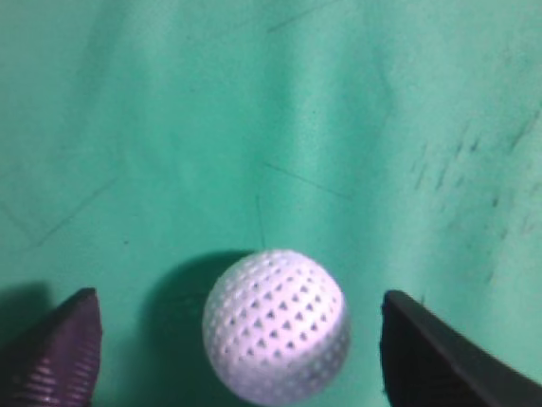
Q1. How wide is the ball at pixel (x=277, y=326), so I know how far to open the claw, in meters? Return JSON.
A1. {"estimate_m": 0.038}

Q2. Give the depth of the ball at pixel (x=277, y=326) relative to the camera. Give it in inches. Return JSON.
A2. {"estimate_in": 4.5}

